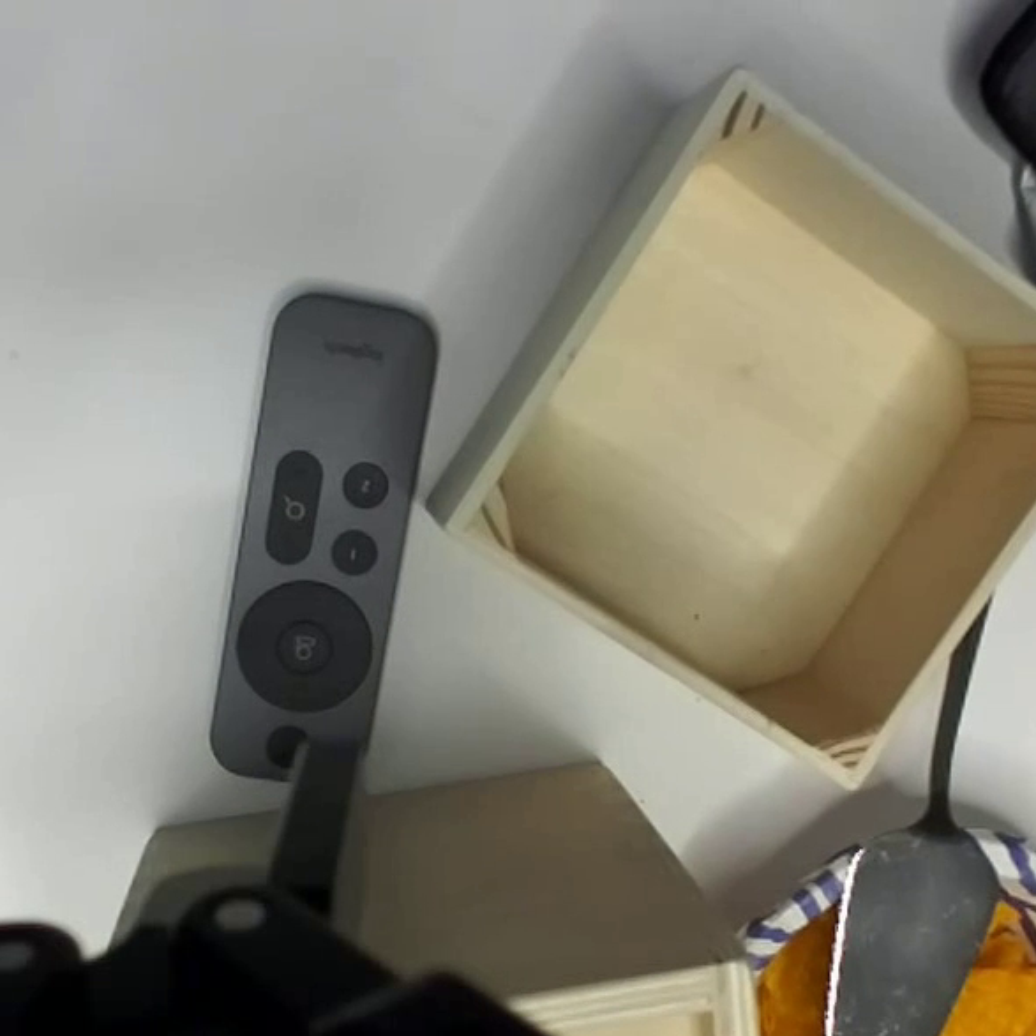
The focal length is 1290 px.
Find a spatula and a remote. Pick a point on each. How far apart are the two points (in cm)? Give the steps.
Spatula: at (909, 936), depth ≈ 38.0 cm
Remote: at (330, 512), depth ≈ 37.0 cm
Difference in the image plane ≈ 20.9 cm
Depth difference = 38.0 - 37.0 = 1.0 cm
Total distance = √(difference in the image plane² + depth difference²) = √(20.9² + 1.0²) = 20.9 cm
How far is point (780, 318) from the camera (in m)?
0.376
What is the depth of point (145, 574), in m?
0.372
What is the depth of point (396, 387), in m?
0.364
